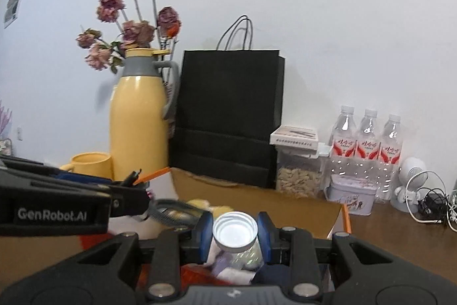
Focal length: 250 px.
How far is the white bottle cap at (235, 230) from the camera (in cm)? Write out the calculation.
Physical size ≈ 2.2 cm
Endpoints: (235, 211), (235, 253)
Size in the image = 253 - 211 = 42 px
Distance = focal length * physical size / size in the image = 250 * 2.2 / 42 = 13.1 cm
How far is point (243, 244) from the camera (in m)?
0.117
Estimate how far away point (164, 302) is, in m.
0.051
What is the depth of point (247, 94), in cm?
53.4
